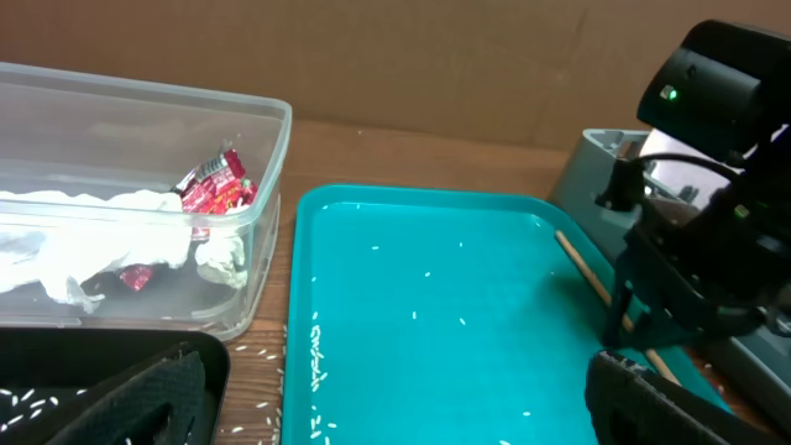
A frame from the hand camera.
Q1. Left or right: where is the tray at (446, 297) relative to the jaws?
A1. right

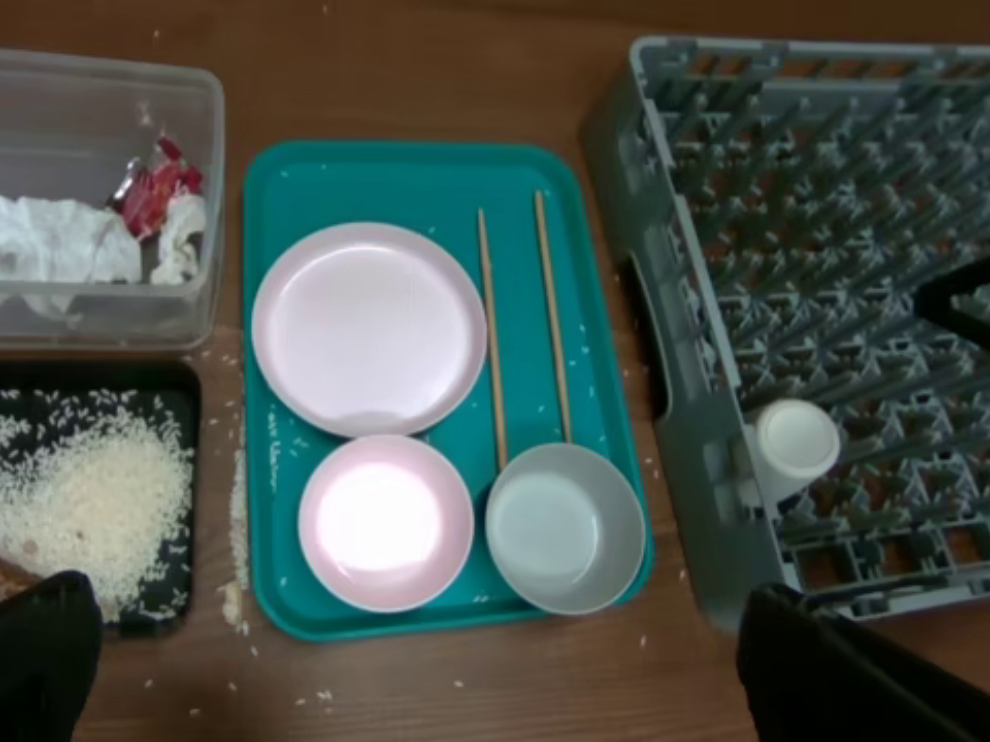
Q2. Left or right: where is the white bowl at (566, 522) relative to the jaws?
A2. right

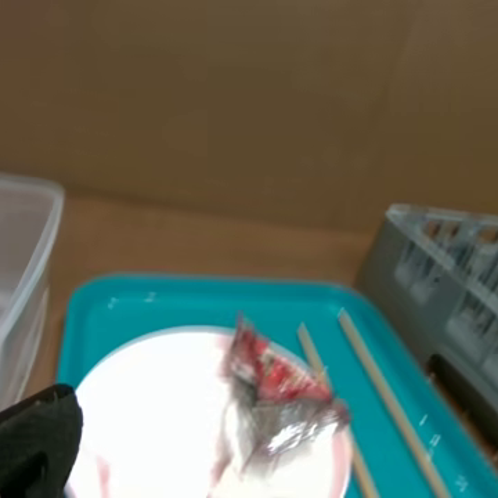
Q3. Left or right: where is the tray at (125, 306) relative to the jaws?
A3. left

